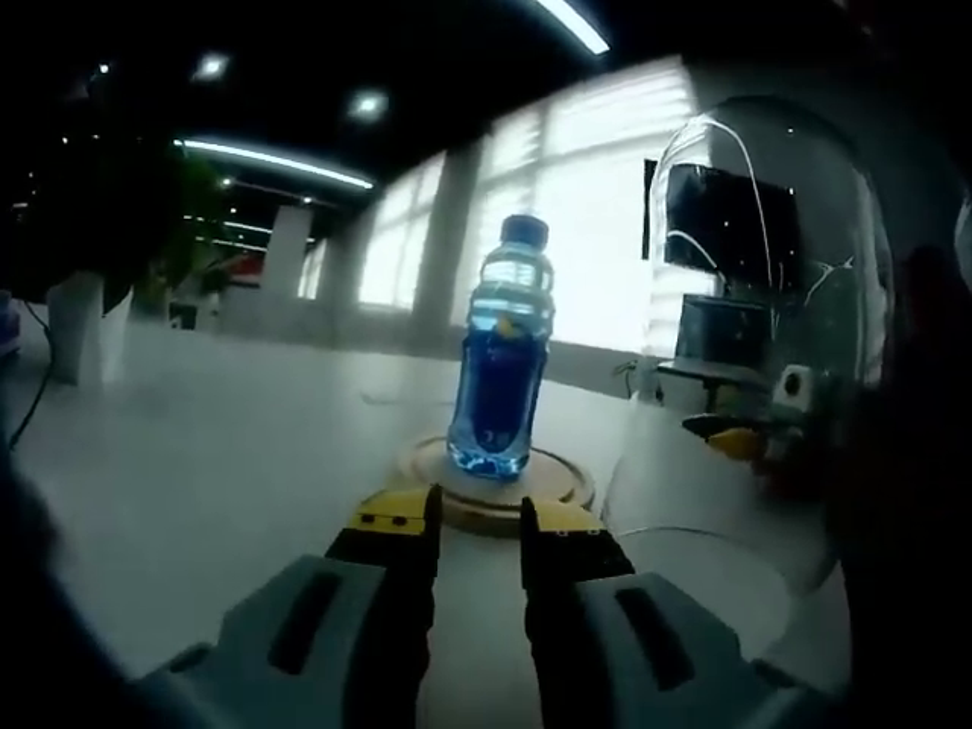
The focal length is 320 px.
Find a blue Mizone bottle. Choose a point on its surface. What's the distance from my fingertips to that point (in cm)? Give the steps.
Where the fingertips would meet: at (488, 476), depth: about 12.4 cm
Blue Mizone bottle: at (511, 302), depth: about 22.7 cm
Ahead = object depth - fingertip depth = 22.7 - 12.4 = 10.3 cm
Right of the fingertips: about 1.4 cm
Down from the fingertips: about -8.6 cm
Straight-line distance = sqrt(ahead^2 + right^2 + down^2) = sqrt(10.3^2 + 1.4^2 + (-8.6)^2) = 13.5 cm
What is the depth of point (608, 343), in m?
1.491
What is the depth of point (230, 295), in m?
0.779
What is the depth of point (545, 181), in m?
1.902
